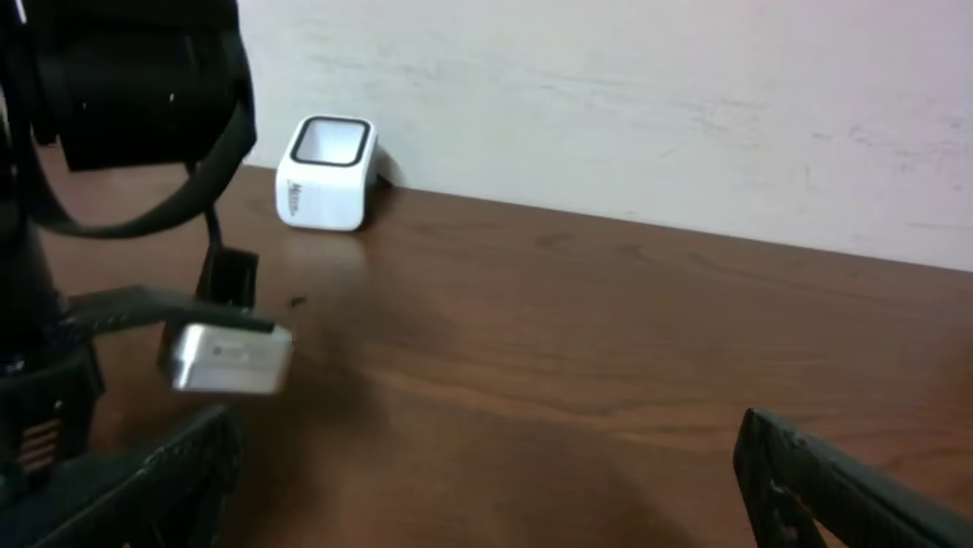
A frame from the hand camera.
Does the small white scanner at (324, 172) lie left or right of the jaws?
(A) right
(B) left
B
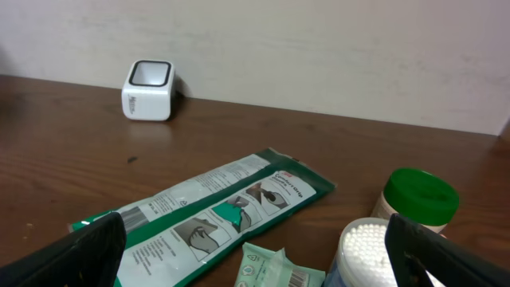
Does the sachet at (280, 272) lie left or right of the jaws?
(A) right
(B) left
A
